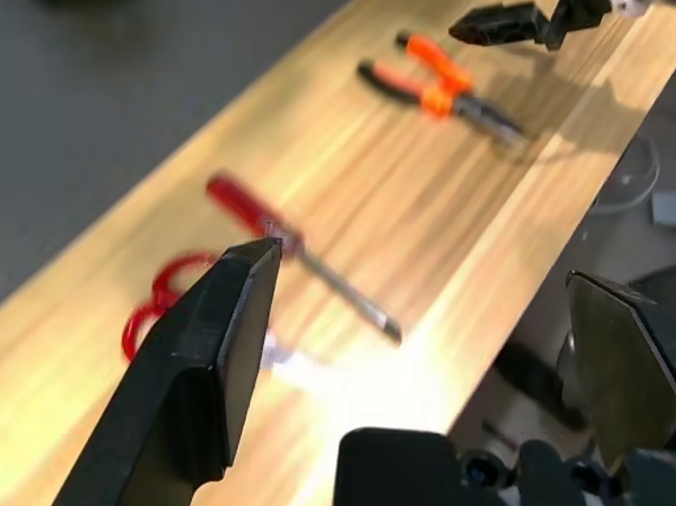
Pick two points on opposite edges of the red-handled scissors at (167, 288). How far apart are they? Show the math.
Actual size ~ 7.7 cm
Opposite edges: (121, 343), (200, 251)
Size in pixels = sqrt((200 - 121)**2 + (343 - 251)**2) = 121 px
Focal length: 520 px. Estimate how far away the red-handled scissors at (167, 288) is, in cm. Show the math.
Depth = focal length * actual size / size in pixels = 520 * 7.7 / 121 = 33.1 cm
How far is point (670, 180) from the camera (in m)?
1.04
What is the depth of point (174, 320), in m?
0.09
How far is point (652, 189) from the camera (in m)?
1.03
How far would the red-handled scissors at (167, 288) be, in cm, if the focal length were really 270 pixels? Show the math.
Depth = focal length * actual size / size in pixels = 270 * 7.7 / 121 = 17.2 cm
